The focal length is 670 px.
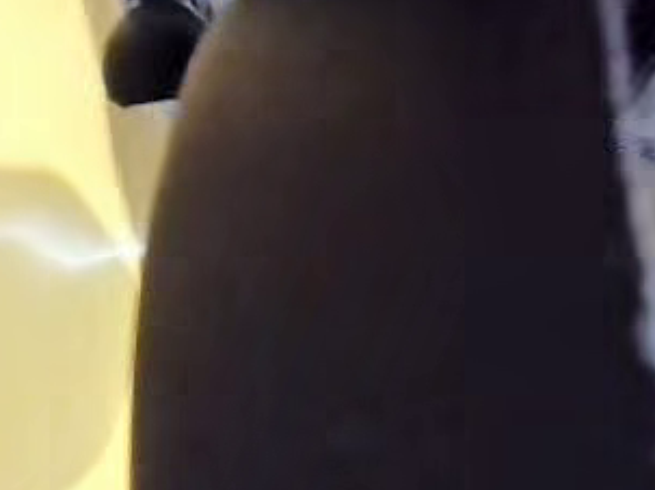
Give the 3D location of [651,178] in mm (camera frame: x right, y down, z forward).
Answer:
(33, -7, 69)

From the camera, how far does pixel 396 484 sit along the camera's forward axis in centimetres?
4.6

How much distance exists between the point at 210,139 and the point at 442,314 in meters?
0.027

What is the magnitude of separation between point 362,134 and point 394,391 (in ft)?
0.063

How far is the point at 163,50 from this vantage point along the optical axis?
0.122m

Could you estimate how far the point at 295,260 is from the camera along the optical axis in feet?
0.172

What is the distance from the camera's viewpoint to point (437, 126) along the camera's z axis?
0.158 feet

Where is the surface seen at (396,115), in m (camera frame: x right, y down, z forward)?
(0.005, -0.010, 0.050)

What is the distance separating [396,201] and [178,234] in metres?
0.021

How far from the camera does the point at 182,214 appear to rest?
0.197 ft

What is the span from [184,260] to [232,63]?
1.8 centimetres

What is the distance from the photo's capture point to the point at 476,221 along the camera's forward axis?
0.046 meters

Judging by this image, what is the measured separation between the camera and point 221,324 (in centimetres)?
5.5

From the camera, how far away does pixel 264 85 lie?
0.057 m

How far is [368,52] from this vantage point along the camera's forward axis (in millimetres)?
52

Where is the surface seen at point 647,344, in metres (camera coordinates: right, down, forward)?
(0.019, 0.006, 0.041)

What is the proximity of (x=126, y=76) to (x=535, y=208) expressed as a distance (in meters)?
0.100

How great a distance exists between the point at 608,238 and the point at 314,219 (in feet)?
0.069
